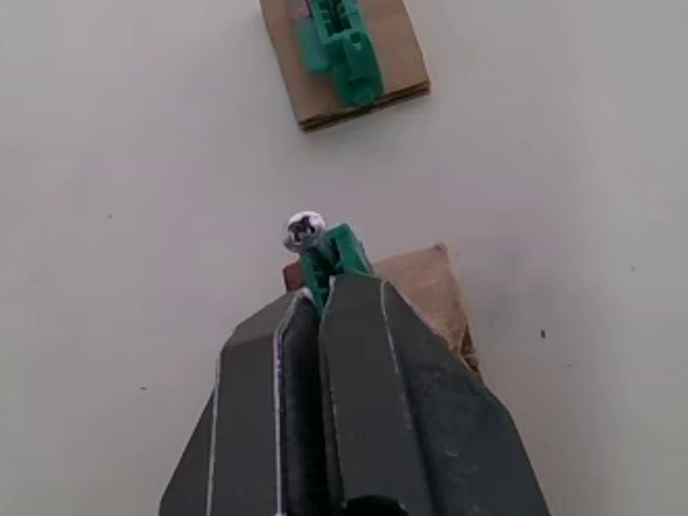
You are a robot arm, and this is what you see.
Comparing the green screw holder seen at <326, 260> and point <330, 369>, the smaller distance from the camera belongs to point <330, 369>.
The actual distance between point <448, 355> and the green screw holder seen at <326, 260> is close to 3.1 centimetres.
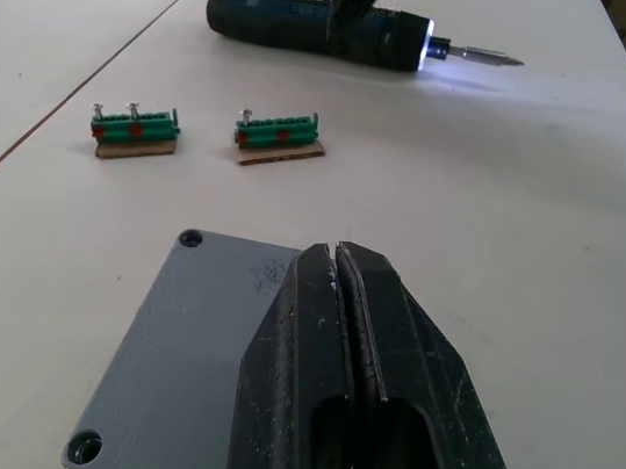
Comparing point <502, 354> and the grey lid seen at <189, 326>, the smaller distance from the camera belongs to the grey lid seen at <189, 326>.
The actual distance between point <114, 395> and the grey lid seen at <189, 326> is close to 2.6 centimetres.
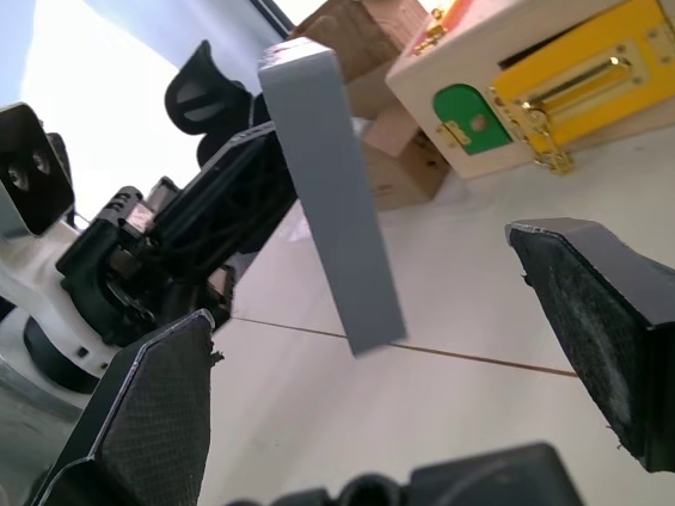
Comparing point <479, 18> and point <69, 282>, the smaller distance from the camera belongs to point <69, 282>.
The actual distance between point <514, 5> and point <517, 102> is close to 6.8 centimetres.
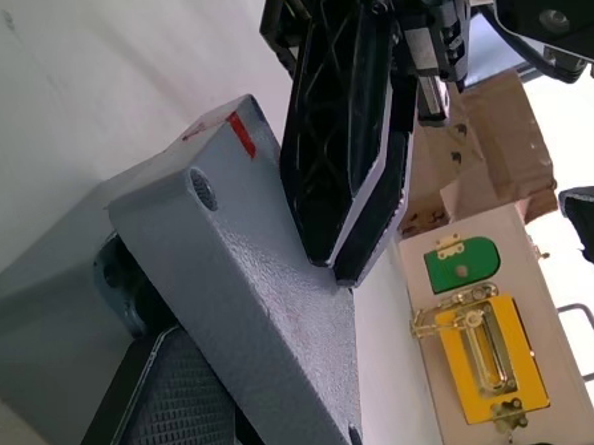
Comparing the box seen at <45, 310> and point <51, 141>, the smaller distance from the camera belongs to the box seen at <45, 310>.
The actual distance between point <121, 284> and the box seen at <45, 310> is close to 1.5 centimetres.
